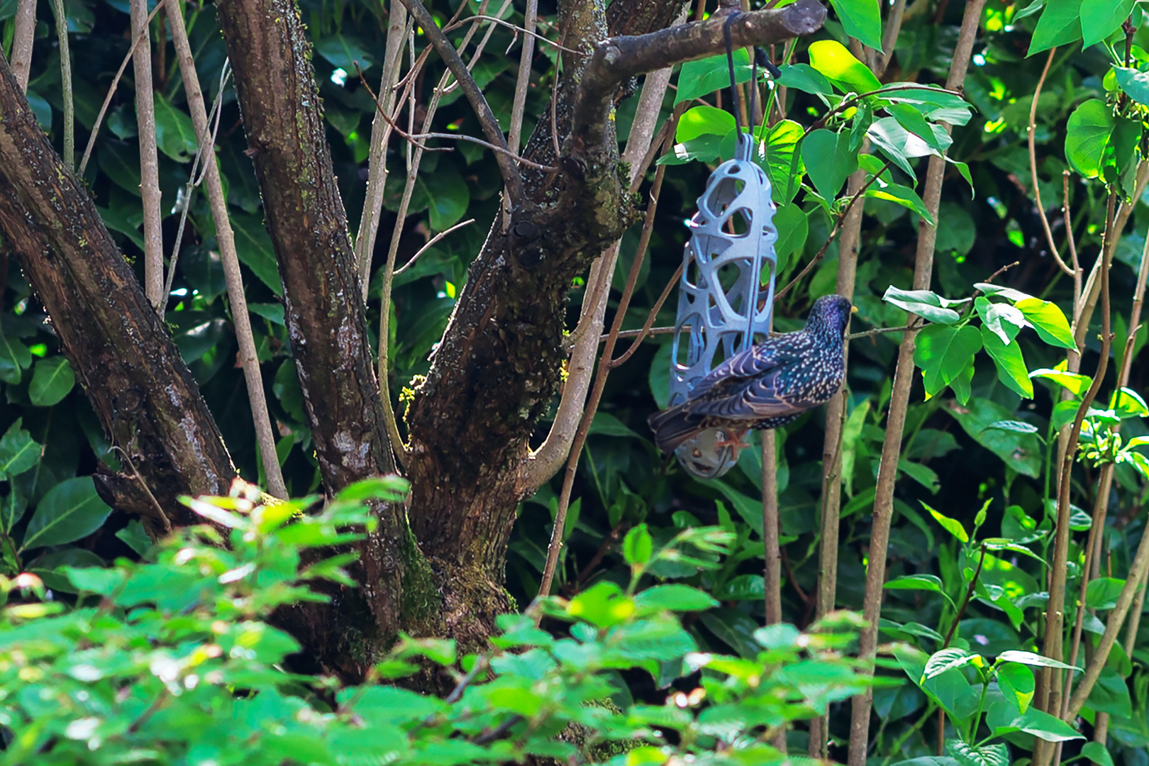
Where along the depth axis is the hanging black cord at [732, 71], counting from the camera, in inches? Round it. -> The camera is 48 inches from the hanging black cord at [732, 71].
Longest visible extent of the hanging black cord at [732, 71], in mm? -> Best guess, 93 millimeters.
